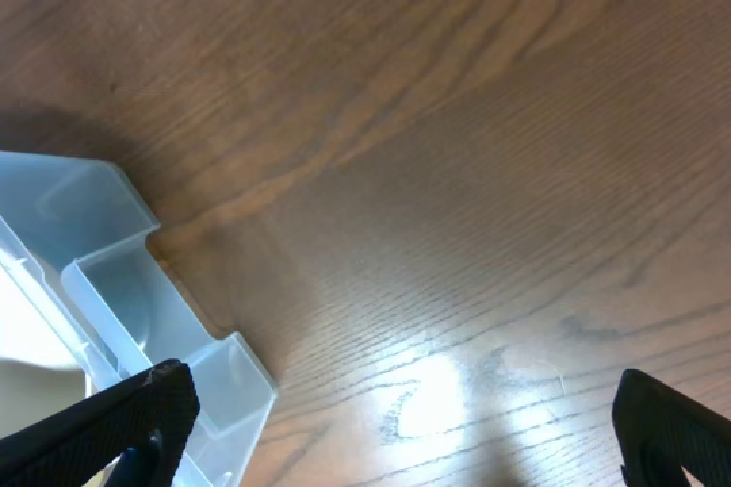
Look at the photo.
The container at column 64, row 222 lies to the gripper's left.
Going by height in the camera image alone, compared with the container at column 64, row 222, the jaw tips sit lower.
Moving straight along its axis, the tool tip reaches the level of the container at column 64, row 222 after 0.183 m.
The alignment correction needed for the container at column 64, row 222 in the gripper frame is 0.213 m left and 0.033 m down.
